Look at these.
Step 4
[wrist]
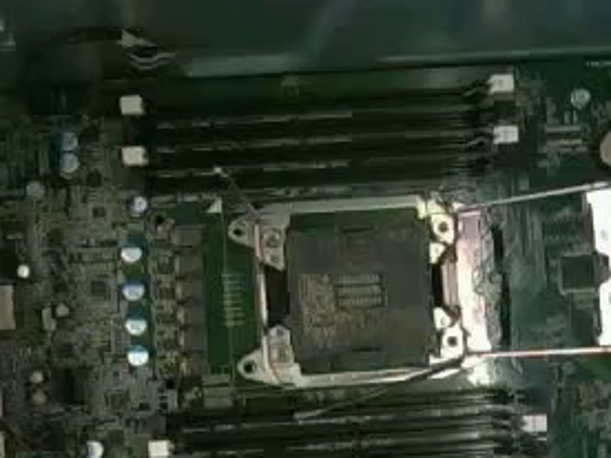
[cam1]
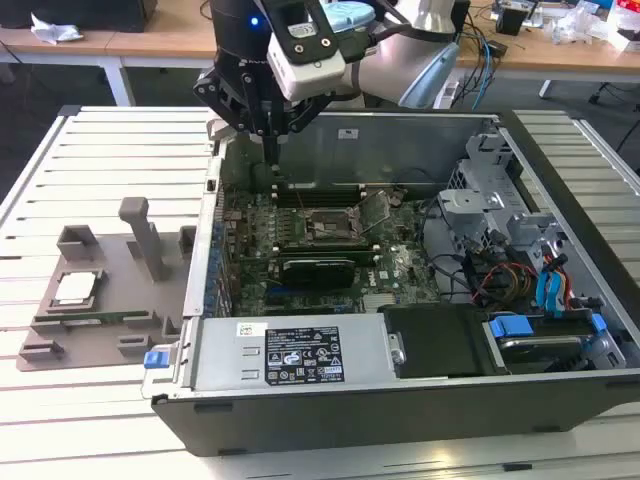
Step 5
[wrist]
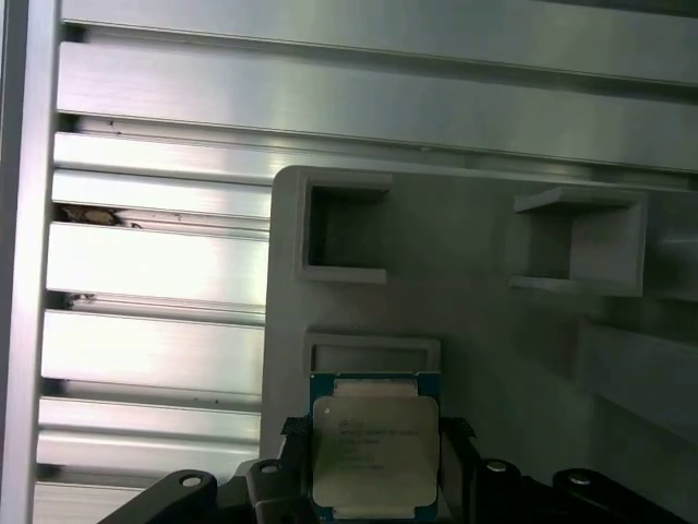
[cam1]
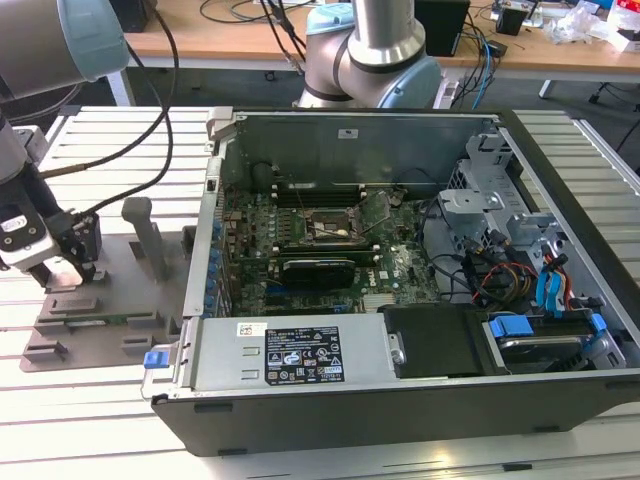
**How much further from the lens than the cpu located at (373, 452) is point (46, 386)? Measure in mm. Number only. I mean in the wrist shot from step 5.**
55

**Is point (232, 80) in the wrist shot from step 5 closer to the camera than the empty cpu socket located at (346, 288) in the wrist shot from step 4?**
yes

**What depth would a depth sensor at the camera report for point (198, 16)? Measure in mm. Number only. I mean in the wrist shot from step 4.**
299

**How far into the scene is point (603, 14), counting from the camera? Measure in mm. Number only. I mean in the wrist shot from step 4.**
356

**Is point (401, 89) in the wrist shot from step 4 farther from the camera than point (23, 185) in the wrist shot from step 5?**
yes

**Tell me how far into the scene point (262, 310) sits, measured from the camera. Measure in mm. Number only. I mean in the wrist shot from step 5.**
194

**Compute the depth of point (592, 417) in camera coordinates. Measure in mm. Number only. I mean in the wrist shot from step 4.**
380

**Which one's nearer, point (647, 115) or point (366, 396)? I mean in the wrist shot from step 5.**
point (366, 396)

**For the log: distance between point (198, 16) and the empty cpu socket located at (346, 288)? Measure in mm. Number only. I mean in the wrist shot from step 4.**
127

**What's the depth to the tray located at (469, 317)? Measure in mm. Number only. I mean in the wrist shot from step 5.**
191

